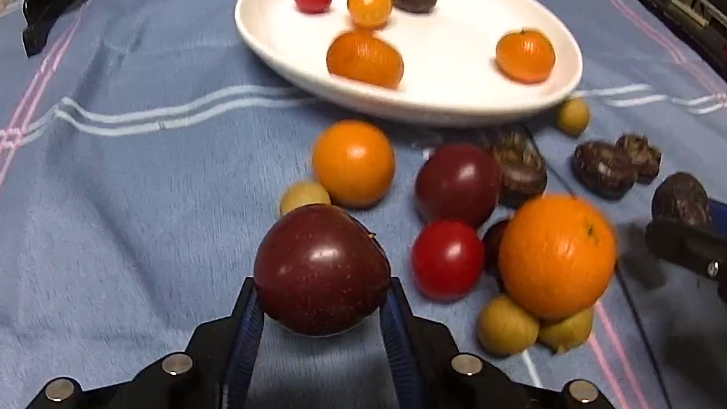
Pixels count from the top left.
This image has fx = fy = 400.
So that the arms' paths don't cross, which object should the left-hand arm in the image handle, the dark red plum or the red tomato located at (447, 258)?

The dark red plum.

With a gradient filter shading the upper part of the frame, which of the dark red plum or the smaller orange located at (354, 163) receives heavier shading?

The smaller orange.

If a function returns true when its first argument is farther from the camera, does `check(the smaller orange located at (354, 163), the dark red plum)` return true?

Yes.

Would the red tomato located at (447, 258) lead if the dark red plum and the red tomato located at (447, 258) got reeled in toward the camera together?

No.

To slide the red tomato located at (447, 258) horizontally in the image until it touches the dark red plum, which way does the red tomato located at (447, 258) move, right or left?

Left.

Reading the photo row by row from the bottom, which of the smaller orange located at (354, 163) or the dark red plum would you reach first?

The dark red plum.

